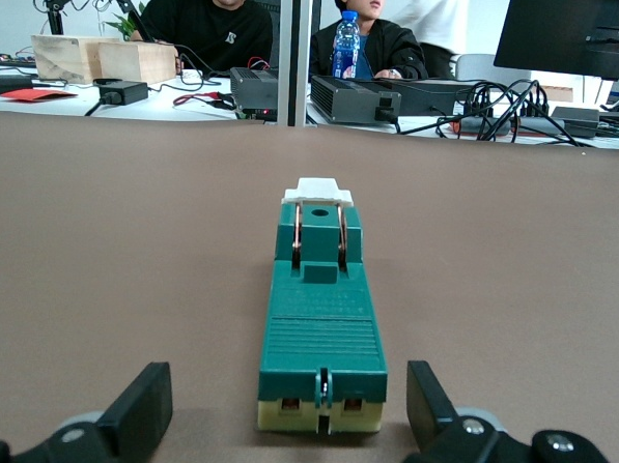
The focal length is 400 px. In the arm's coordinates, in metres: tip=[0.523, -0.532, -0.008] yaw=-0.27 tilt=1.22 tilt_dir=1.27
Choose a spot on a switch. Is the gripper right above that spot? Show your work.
Switch: pixel (321, 309)
Going straight down, the gripper lands at: (291, 370)
Gap right in the picture ≈ 0.010 m
Gap up in the picture ≈ 0.004 m
Picture right, in the arm's axes = (cos(yaw), sin(yaw)) = (cos(-0.27), sin(-0.27)) = (0.964, -0.267)
Picture up, in the arm's axes = (-sin(yaw), cos(yaw)) = (0.267, 0.964)
Move = gap right · picture right + gap up · picture up = 0.010 · (0.964, -0.267) + 0.004 · (0.267, 0.964) = (0.011, 0.001) m
New position = tip + move = (0.523, -0.532) + (0.011, 0.001) = (0.534, -0.531) m
Length of the move = √(0.011² + 0.001²) = 0.011 m
Lined up (within 0.02 m)? 0.011 < 0.02, so yes
